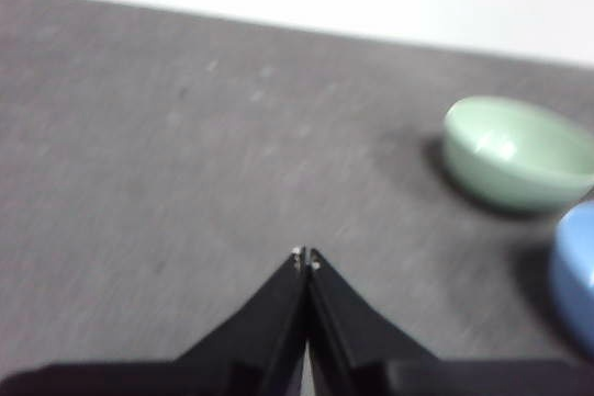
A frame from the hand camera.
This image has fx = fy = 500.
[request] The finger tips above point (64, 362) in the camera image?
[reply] Yes.
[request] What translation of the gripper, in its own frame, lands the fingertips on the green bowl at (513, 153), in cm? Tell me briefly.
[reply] Move 21 cm right, 9 cm down and 35 cm forward.
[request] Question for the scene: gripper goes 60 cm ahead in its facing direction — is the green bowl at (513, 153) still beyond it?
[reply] No.
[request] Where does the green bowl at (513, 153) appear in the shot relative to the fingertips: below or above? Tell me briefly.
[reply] In the shot, the green bowl at (513, 153) is above the fingertips.
